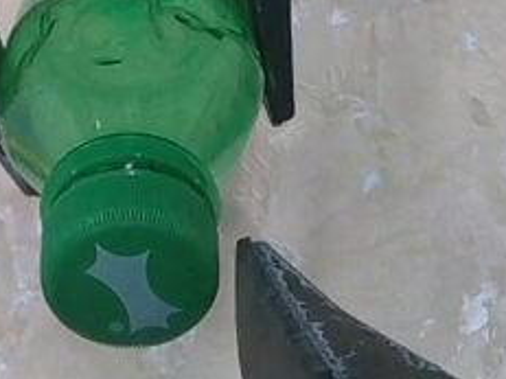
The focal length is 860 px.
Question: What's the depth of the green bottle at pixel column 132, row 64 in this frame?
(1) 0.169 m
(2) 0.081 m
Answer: 1

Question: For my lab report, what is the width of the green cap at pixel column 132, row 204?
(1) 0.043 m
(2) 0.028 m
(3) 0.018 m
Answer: 2

